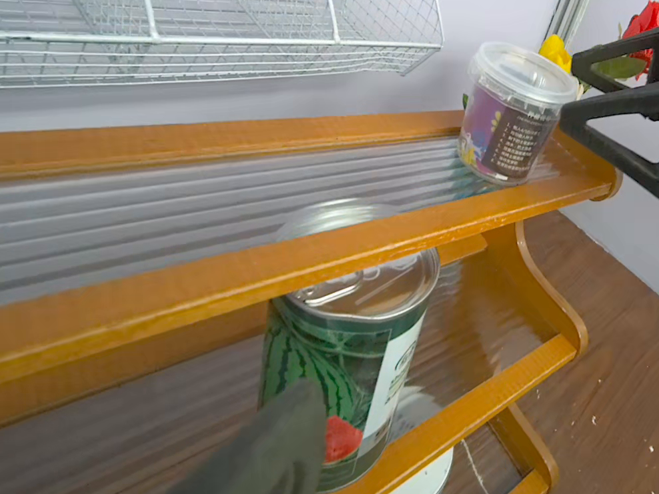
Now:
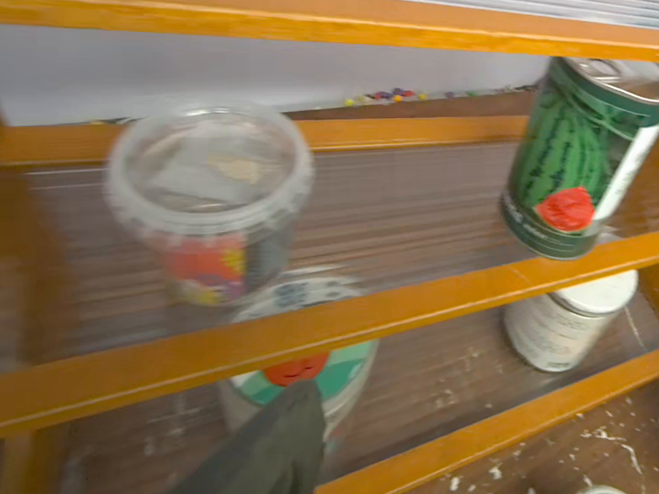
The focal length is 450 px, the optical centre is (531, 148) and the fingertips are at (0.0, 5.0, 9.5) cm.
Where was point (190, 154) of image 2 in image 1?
out of view
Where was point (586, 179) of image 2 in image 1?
[337, 407]
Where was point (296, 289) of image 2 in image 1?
out of view
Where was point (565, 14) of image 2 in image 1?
[281, 228]
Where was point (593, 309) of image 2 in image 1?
out of view
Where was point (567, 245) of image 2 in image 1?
[339, 473]
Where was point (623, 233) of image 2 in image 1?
[445, 393]
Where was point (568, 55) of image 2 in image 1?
[269, 296]
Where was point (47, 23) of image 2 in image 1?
out of view
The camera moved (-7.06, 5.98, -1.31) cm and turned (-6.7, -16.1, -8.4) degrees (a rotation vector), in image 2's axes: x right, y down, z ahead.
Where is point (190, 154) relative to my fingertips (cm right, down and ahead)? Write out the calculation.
In image 1: out of view, so can't triangulate
Depth ≈ 18.4 cm
Right of the camera = (x - centre x) * depth / focal length = (190 - 531) * 18.4 / 450 = -13.9 cm
Down from the camera = (y - centre y) * depth / focal length = (154 - 148) * 18.4 / 450 = 0.2 cm
From the fingertips = (right, down, depth) - fingertips = (-13.9, 0.2, 18.4) - (0.0, 5.0, 9.5) = (-13.9, -4.8, 8.9) cm
If I closed now, would that point be between the fingertips? no
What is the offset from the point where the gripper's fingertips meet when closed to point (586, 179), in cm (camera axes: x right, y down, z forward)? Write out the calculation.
In image 1: (337, 407)
Lens distortion: small
With the camera's turn undone = (337, 407) rotated by (6.7, 16.1, 8.4) degrees = (453, 306)
Disparity in x = 453 - 586 = -133 px
Pixels from centre = 453 - 531 = -78 px
Depth = (focal length * move right - pixels from centre * move ahead) / disparity = (450 * (-7.06) - (-78) * (-1.31)) / (-133) = (-3177 - 102.18) / (-133) = -3279.18 / (-133) = 24.7 cm
Right of the camera = (x - centre x) * depth / focal length = (586 - 531) * 24.7 / 450 = 3.0 cm
Down from the camera = (y - centre y) * depth / focal length = (179 - 148) * 24.7 / 450 = 1.7 cm
From the fingertips = (right, down, depth) - fingertips = (3.0, 1.7, 24.7) - (0.0, 5.0, 9.5) = (3.0, -3.3, 15.2) cm
If I closed now, would that point be between the fingertips? no
